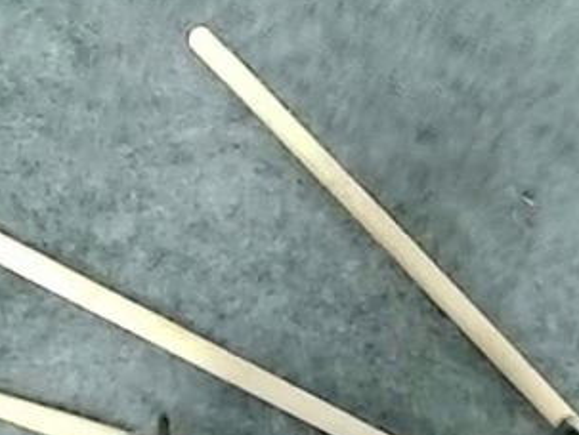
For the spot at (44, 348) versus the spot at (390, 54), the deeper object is the spot at (390, 54).
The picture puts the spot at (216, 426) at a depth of 16.9 cm.
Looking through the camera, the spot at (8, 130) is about 17.6 cm away.
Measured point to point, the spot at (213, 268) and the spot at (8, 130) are 5.0 cm apart.
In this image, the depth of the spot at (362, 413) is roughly 17.6 cm.
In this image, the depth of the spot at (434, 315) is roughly 18.5 cm.
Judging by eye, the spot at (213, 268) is 17.7 cm from the camera.
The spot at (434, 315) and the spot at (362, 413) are 2.7 cm apart.
